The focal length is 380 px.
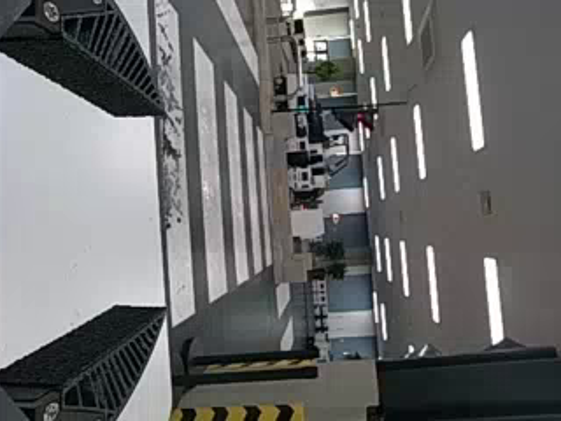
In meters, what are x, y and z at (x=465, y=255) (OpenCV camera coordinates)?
(2.291, 0.555, 4.590)

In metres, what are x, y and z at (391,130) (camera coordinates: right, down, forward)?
(2.518, -1.805, 8.472)

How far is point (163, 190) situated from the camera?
243.4 centimetres

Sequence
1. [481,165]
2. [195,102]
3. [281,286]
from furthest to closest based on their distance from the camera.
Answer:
[281,286]
[481,165]
[195,102]

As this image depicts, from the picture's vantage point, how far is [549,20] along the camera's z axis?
8.532 ft

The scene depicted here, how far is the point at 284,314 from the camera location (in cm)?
742.7

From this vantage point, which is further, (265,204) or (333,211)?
(333,211)

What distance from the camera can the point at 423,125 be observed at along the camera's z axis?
608.7cm

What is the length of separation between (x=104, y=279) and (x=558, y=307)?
129.30 inches

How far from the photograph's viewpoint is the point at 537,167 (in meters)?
2.881

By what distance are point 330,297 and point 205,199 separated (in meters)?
8.724

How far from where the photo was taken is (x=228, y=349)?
11.634 ft

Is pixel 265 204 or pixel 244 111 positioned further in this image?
pixel 265 204

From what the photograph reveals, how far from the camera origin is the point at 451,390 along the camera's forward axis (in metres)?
1.407

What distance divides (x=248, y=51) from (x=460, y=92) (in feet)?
10.241

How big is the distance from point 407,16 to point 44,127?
286.78 inches

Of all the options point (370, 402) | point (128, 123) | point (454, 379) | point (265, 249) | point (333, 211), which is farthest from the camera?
point (333, 211)

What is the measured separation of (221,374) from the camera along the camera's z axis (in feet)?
7.281

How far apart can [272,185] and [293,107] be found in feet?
4.764

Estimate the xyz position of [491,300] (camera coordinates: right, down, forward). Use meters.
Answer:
(2.212, 0.948, 3.860)

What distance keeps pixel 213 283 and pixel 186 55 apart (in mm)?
1870

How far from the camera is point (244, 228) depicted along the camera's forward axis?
14.990 feet

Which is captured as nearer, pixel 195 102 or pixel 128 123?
pixel 128 123
